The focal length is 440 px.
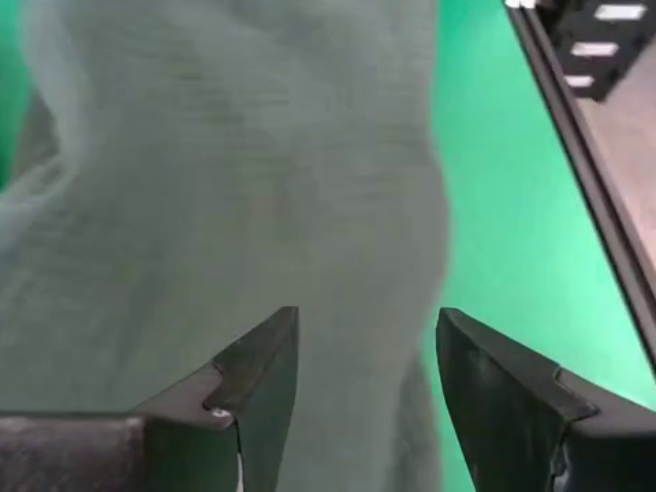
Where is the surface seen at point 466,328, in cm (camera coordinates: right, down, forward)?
(2.7, 1.6, 8.9)

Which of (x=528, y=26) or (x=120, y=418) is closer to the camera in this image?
(x=120, y=418)

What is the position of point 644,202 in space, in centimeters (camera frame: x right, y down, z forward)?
(90.7, -12.4, 128.6)

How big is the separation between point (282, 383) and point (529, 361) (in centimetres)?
4.4

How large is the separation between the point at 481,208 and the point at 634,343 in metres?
0.097

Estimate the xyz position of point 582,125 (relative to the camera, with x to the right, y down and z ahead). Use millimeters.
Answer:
(160, -76, 282)

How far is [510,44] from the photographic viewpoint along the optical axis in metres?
0.314

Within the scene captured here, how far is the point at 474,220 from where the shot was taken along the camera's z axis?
0.241 metres

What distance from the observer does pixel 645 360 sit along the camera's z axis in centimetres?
20.9

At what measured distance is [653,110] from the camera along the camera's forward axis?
1490 millimetres

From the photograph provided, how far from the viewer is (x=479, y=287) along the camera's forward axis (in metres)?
0.222

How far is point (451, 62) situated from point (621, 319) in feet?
0.626

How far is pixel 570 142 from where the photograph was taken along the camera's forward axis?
27.3cm

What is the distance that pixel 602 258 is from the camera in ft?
0.769

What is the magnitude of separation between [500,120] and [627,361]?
15.3 cm

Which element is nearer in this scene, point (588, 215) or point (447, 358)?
point (447, 358)

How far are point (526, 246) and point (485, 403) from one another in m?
0.177

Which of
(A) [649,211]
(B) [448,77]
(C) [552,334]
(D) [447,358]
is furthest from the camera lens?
(A) [649,211]

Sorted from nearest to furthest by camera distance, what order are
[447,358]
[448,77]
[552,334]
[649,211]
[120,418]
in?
[120,418] < [447,358] < [552,334] < [448,77] < [649,211]

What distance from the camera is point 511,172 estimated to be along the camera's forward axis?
0.848 feet

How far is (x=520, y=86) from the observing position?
29.4 cm

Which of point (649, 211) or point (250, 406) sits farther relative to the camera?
point (649, 211)

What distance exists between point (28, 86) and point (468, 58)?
0.285 metres
